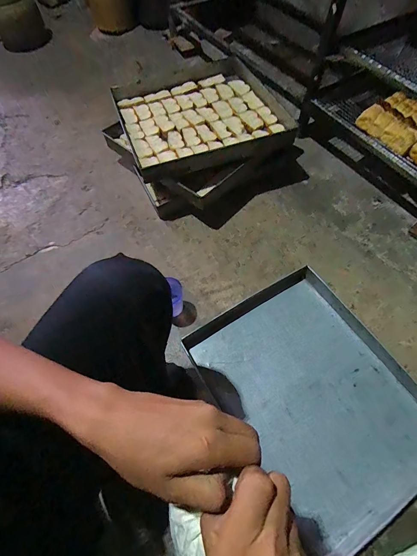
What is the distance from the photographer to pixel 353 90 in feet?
3.93

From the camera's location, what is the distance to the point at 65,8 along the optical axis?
1.94 m

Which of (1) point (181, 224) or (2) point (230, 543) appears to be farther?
(1) point (181, 224)

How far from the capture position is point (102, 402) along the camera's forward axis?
24.8 cm

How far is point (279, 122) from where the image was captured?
0.94m

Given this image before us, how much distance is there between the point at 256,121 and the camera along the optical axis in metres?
1.00

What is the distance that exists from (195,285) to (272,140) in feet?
1.65

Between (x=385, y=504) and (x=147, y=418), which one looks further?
(x=385, y=504)

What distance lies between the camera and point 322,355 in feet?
2.43

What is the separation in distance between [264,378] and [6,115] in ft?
5.24

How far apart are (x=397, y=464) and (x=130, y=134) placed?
1.17 m

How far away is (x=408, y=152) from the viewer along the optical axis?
86.4 cm

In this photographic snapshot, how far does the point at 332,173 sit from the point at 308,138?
0.709ft

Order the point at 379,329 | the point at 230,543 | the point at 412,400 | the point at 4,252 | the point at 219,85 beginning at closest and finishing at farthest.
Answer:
1. the point at 230,543
2. the point at 412,400
3. the point at 379,329
4. the point at 4,252
5. the point at 219,85

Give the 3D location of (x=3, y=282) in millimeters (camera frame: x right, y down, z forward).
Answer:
(-630, 15, 897)

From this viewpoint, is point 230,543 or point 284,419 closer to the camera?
point 230,543

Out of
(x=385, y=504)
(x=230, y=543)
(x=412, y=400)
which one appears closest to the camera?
(x=230, y=543)

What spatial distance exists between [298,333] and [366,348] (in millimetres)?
173

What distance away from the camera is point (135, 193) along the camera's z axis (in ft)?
3.47

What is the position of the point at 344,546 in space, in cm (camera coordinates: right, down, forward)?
(25.7, 50.8, 55.3)

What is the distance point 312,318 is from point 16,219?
102.2 centimetres

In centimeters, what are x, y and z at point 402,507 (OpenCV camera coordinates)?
(37.1, 43.9, 56.1)

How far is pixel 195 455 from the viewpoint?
21.7 centimetres
